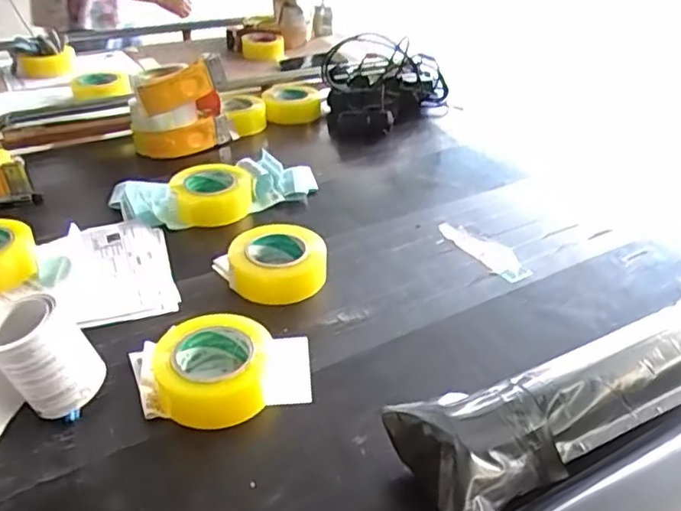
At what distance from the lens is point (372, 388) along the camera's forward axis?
2.136ft

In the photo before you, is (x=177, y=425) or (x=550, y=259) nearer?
(x=177, y=425)

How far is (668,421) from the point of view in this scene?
22.38 inches

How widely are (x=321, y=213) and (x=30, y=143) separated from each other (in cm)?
69.8

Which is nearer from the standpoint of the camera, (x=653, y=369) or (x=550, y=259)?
(x=653, y=369)

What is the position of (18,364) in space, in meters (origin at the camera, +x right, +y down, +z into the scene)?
(-0.302, 0.102, 0.568)

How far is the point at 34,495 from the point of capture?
55.0 centimetres

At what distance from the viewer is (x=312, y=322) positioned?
2.453 ft

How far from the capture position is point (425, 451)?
19.97 inches

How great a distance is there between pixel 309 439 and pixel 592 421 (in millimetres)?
266

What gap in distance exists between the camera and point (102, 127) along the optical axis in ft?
4.257

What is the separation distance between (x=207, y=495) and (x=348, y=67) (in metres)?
1.072

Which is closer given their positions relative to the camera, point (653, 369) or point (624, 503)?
point (624, 503)

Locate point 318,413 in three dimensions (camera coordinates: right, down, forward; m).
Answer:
(-0.023, 0.163, 0.627)

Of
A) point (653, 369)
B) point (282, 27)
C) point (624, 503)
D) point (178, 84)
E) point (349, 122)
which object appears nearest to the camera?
point (624, 503)

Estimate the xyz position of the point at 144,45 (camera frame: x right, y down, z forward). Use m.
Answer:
(-0.631, -0.674, 1.947)

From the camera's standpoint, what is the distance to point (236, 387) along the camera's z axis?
599mm

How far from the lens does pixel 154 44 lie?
1.932m

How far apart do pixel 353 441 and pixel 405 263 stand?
12.44 inches

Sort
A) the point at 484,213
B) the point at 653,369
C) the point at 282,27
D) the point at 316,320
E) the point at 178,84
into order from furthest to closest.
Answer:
the point at 282,27
the point at 178,84
the point at 484,213
the point at 316,320
the point at 653,369

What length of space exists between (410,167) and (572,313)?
0.509 m

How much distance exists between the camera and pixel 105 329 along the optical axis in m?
0.740

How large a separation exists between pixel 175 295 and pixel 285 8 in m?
1.066
